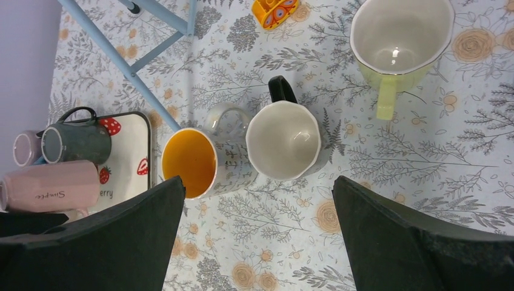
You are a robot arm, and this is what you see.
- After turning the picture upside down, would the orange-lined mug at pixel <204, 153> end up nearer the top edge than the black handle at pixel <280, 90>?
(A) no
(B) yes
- (B) yes
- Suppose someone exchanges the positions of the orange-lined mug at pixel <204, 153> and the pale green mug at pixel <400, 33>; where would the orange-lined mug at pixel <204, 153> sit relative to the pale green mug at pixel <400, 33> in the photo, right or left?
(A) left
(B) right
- (B) right
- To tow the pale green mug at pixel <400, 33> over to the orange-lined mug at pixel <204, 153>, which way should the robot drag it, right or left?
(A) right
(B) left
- (B) left
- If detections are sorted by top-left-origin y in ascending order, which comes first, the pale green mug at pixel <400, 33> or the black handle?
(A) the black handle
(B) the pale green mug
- (B) the pale green mug
